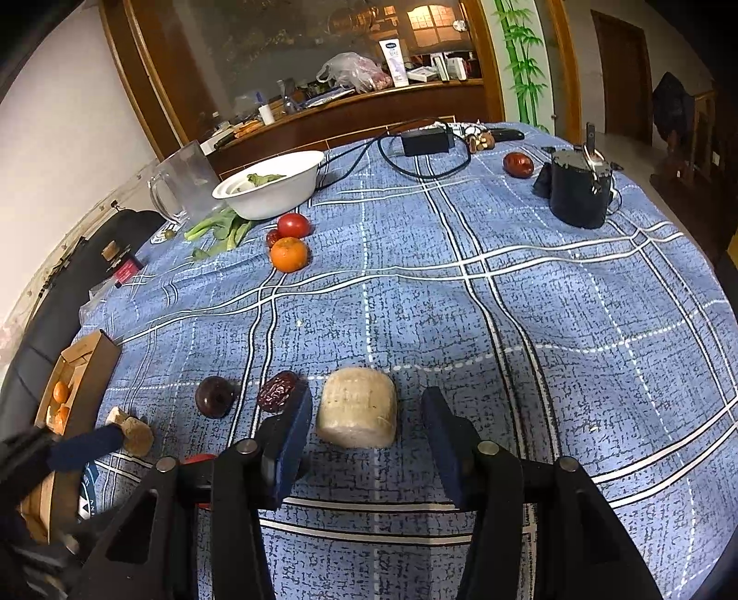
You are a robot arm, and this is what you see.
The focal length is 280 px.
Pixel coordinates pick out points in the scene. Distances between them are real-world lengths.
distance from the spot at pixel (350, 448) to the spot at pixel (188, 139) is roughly 140 cm
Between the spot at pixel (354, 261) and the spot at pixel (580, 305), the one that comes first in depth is the spot at pixel (580, 305).
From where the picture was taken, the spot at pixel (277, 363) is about 17 cm away.
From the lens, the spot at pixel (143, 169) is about 108 cm away.
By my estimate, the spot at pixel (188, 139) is 90 cm from the camera.
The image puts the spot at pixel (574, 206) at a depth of 17 cm.
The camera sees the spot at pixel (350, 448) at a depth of 13 cm.
